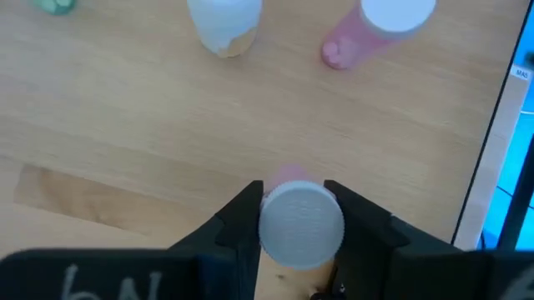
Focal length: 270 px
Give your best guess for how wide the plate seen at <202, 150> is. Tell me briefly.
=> I can't answer that: there isn't a plate in the photo.
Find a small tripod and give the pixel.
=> There isn't a small tripod in this view.
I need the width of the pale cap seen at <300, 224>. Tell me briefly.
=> The width of the pale cap seen at <300, 224> is 25 mm.
